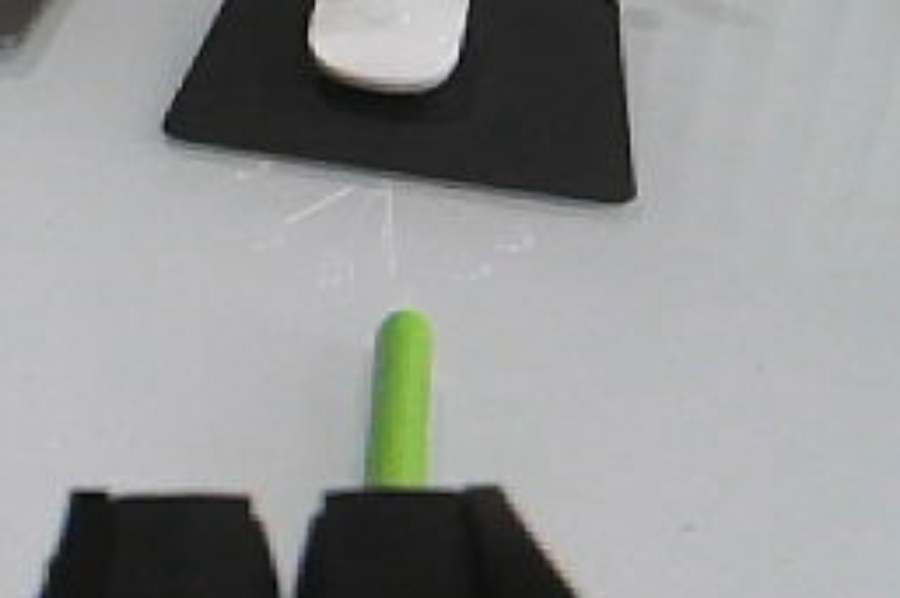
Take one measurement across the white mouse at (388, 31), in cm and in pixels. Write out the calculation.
Physical span ≈ 5.8 cm
Opposite edges: (309, 31), (464, 31)
Span in pixels = 464 − 309 = 155 px
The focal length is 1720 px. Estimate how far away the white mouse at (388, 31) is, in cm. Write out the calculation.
Distance from the camera = focal length × physical span / span in pixels = 1720 × 5.8 / 155 = 64.4 cm
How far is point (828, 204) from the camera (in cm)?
59.3
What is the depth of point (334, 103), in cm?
62.6
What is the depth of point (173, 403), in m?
0.450
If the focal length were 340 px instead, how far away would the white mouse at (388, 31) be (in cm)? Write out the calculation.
Distance from the camera = focal length × physical span / span in pixels = 340 × 5.8 / 155 = 12.7 cm
